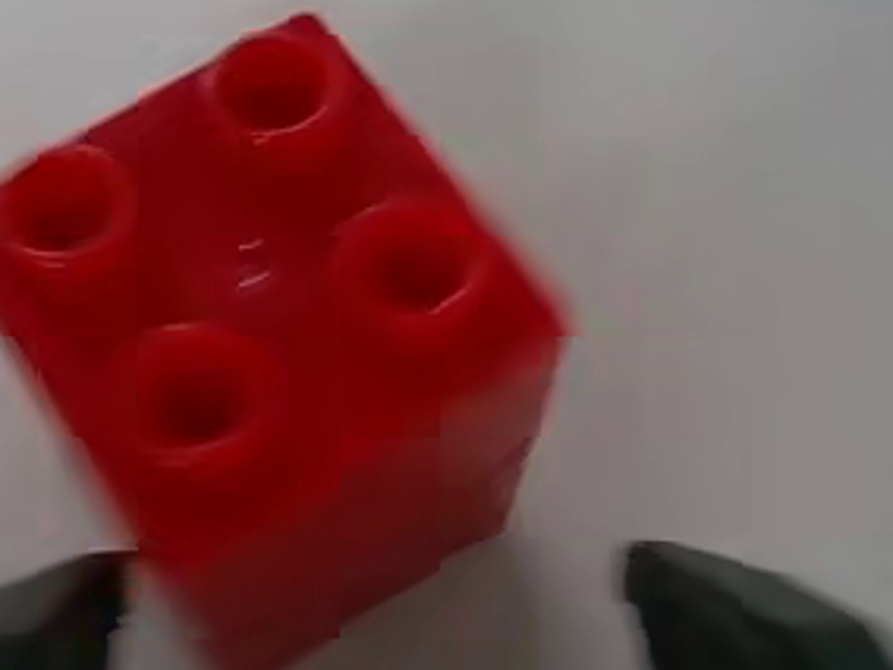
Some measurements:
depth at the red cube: 8.5 centimetres.
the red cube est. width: 3.1 centimetres.
